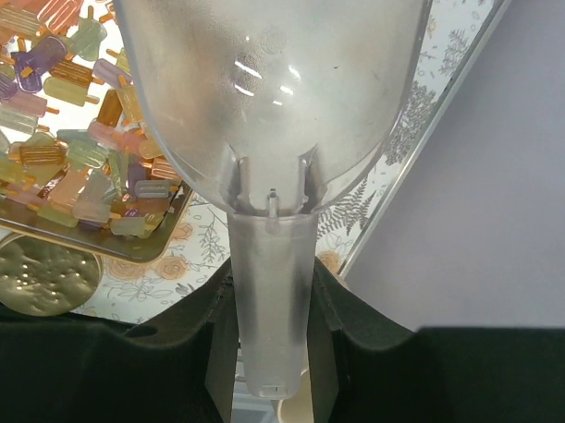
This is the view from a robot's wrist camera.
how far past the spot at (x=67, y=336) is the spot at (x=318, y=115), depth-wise around 4.5 cm
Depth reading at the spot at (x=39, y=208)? around 27.0 cm
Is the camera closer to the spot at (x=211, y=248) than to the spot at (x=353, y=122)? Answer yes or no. no
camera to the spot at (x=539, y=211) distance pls around 32.4 cm
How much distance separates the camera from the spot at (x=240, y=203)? around 8.8 cm
